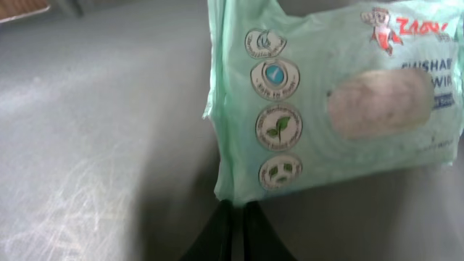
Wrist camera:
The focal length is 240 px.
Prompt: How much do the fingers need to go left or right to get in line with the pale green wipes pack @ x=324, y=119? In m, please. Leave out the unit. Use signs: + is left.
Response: -0.030

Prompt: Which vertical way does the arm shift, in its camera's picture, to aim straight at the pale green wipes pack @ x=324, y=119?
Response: up

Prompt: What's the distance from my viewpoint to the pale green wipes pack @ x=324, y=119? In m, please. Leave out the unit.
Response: 0.076

